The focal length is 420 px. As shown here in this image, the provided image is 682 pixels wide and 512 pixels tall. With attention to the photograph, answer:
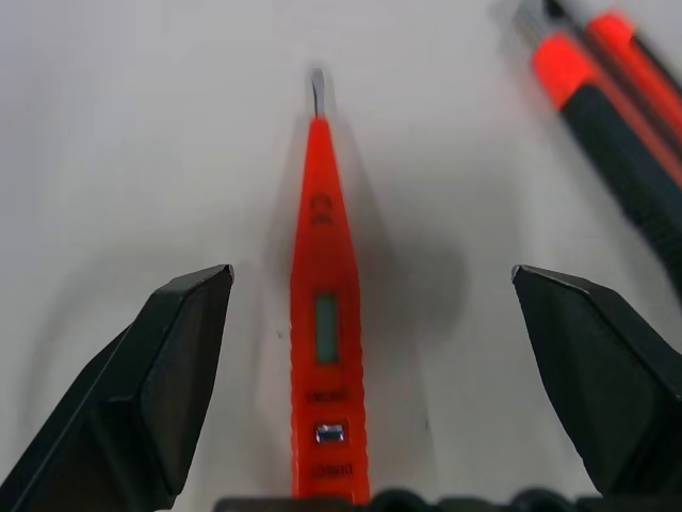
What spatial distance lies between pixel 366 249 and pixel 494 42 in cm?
7.8

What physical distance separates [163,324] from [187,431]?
20mm

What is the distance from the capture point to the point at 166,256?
0.110 m

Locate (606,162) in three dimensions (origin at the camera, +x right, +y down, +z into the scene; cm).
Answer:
(7.6, -2.7, 11.9)

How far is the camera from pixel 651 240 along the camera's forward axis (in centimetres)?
11.5

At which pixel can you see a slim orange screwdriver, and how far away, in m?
(325, 321), 0.101 m

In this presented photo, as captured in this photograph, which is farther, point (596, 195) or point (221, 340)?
point (596, 195)

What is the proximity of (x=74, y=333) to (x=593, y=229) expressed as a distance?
0.140 meters

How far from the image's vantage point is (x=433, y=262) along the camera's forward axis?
0.371 ft

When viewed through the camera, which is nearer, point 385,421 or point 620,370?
point 620,370

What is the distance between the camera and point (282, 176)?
4.58 inches

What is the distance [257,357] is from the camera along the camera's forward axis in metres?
0.104

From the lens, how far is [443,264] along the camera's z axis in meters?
0.113

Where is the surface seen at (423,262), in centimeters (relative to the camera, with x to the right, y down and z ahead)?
(2.2, 0.2, 11.3)

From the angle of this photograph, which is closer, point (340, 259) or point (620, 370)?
point (620, 370)

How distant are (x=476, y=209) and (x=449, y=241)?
0.013m

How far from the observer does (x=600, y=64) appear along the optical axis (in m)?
0.123

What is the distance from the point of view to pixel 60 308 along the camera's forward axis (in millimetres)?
107
